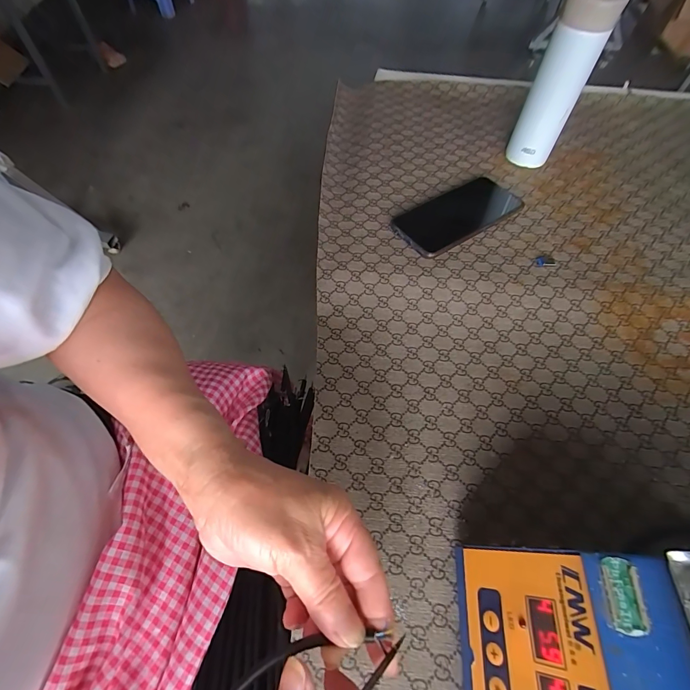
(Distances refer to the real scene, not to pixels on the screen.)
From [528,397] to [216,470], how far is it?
0.28 meters

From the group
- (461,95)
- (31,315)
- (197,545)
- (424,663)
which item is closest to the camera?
(31,315)

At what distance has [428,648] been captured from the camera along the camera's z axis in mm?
247

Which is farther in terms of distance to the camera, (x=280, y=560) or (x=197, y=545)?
(x=197, y=545)

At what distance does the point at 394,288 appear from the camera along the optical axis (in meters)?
0.38

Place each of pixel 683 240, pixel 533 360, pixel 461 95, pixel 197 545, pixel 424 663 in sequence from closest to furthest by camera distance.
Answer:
pixel 424 663 < pixel 197 545 < pixel 533 360 < pixel 683 240 < pixel 461 95

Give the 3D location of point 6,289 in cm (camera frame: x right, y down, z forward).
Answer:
(-17.3, -2.8, 18.5)

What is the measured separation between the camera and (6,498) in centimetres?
22.5

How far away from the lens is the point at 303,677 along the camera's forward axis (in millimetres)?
155

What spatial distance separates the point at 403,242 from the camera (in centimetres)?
40.6

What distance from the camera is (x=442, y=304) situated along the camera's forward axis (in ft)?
1.23

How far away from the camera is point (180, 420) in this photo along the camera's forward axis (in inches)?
8.02

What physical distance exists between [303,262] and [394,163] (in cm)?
85.0

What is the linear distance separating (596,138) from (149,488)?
69.4 cm

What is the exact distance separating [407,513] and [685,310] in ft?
1.15

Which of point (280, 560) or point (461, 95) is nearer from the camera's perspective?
point (280, 560)

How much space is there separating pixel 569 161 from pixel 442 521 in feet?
1.61

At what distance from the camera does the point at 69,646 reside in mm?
223

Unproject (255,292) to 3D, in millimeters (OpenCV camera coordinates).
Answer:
(-310, -183, 1257)

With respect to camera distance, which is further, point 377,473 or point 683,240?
point 683,240

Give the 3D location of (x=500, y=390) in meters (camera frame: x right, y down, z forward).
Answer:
(0.145, 0.043, 0.338)

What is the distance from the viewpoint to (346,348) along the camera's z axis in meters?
0.36

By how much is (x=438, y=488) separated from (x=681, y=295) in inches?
13.09
